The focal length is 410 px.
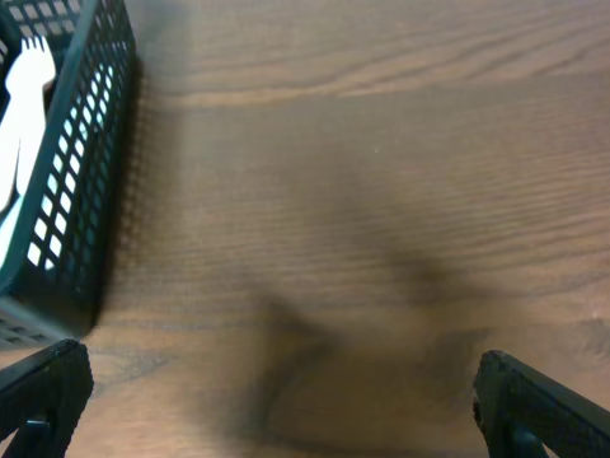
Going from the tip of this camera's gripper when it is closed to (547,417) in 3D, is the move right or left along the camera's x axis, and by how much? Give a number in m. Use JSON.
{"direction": "right", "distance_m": 0.048}

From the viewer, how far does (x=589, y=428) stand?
6.6 centimetres

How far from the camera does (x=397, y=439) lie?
0.598ft

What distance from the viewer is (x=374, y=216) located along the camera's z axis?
9.68 inches

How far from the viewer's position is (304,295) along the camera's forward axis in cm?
21.9

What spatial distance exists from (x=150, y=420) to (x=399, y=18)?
351 millimetres

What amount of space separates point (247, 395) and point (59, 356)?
0.123 metres

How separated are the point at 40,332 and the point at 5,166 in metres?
0.150

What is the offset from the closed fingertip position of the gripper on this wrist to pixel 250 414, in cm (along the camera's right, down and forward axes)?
(-1.9, 5.1, 9.4)

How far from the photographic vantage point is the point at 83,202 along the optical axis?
0.688 feet

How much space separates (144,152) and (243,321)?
0.145m

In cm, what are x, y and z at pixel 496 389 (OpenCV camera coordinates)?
(4.1, 3.4, 9.0)

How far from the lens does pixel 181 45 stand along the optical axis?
34.4cm

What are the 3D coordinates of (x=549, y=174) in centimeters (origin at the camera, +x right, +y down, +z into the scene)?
(14.9, -3.3, 25.9)

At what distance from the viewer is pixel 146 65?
13.06 inches

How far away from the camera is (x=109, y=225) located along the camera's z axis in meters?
0.244

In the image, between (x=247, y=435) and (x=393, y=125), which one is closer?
(x=247, y=435)

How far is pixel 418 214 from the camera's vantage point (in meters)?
0.246

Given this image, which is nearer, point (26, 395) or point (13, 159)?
point (26, 395)

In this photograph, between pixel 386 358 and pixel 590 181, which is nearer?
pixel 386 358

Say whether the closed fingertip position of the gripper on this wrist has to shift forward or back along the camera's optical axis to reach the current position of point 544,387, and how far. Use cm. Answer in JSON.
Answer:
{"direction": "back", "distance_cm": 1.8}

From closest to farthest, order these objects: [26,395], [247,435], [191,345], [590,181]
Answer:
[26,395]
[247,435]
[191,345]
[590,181]

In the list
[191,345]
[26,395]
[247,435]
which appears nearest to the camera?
[26,395]

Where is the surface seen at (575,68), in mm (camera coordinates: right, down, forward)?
(198, -118, 312)

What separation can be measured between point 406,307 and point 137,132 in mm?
217

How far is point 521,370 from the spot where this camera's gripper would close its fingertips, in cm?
5.0

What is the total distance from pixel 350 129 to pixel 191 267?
0.142 metres
